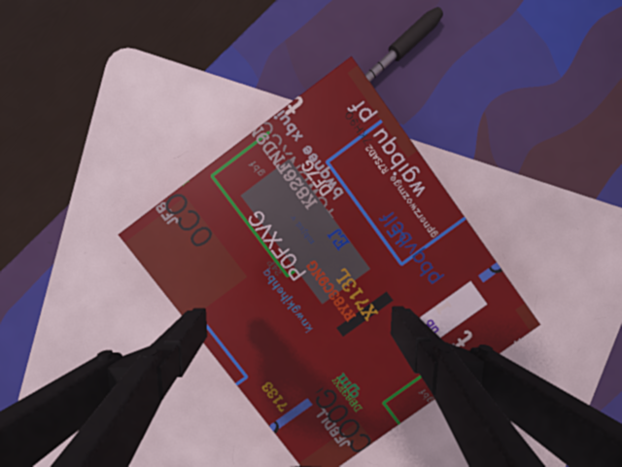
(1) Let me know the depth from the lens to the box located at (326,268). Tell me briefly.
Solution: 18.7 centimeters or so.
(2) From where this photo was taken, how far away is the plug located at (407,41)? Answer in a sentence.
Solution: The plug located at (407,41) sits about 19.4 centimeters away.
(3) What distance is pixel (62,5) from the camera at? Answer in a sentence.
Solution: It's 43.2 centimeters away.
